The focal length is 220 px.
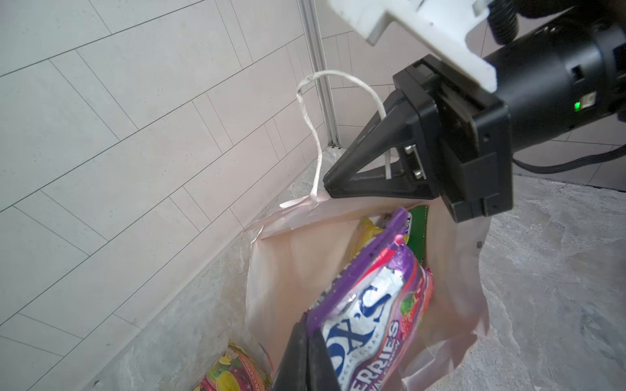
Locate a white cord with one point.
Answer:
[310, 124]

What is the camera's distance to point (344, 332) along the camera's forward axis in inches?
3.61

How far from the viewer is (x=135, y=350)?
48.1 centimetres

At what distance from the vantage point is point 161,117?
451 mm

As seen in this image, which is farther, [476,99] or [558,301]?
[558,301]

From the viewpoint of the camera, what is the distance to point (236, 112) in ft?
1.841

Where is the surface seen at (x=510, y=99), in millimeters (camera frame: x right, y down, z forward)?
(108, -53, 114)

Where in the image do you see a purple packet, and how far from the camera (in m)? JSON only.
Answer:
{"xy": [369, 305], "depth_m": 0.096}

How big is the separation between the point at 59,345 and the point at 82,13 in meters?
0.561

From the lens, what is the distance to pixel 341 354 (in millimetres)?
92

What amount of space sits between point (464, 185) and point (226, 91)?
55.4 cm

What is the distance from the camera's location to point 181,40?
43.9 centimetres

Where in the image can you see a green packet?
[418, 230]

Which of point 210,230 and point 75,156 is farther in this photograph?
point 210,230

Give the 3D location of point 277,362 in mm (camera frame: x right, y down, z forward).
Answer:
(-23, 136, 206)

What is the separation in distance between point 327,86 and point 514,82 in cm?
68.7

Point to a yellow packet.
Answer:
(367, 233)

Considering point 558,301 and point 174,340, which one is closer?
point 558,301

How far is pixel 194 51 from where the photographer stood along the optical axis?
0.461 meters

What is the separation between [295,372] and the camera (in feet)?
0.212

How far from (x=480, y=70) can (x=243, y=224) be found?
0.633 metres
